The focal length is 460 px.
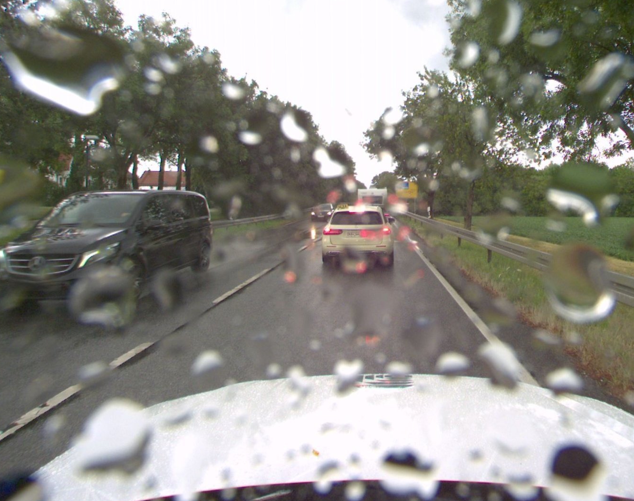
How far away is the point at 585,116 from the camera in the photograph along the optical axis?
752 centimetres

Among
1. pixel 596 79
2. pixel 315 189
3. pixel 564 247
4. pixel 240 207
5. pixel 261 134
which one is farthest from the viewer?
pixel 315 189

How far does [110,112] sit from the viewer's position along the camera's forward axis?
2786 cm

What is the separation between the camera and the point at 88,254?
26.4 feet

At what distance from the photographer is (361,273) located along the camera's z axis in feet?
34.1

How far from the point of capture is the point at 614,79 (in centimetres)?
735

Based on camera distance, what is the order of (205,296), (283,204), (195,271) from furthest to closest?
(283,204)
(195,271)
(205,296)

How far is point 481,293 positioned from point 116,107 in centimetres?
2224

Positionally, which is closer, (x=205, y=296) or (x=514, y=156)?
(x=205, y=296)

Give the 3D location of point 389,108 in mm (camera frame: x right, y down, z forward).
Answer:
(7203, -13601, 43033)

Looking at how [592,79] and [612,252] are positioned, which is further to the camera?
[612,252]

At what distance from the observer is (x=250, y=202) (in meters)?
38.4

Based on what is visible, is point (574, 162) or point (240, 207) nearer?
point (574, 162)

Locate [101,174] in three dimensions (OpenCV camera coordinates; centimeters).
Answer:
(-2697, -981, 6156)

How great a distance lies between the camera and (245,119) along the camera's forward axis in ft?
116

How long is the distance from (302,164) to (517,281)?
137 feet

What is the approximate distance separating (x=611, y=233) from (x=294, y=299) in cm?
3767

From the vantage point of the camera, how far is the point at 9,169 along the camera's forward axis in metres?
37.2

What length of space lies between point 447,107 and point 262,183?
1878 cm

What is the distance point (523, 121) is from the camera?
14.2 metres

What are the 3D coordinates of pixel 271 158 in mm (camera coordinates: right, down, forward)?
(-3512, -7315, 37087)

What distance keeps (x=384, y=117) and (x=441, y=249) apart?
31.1m

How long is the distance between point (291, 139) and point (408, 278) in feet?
94.4
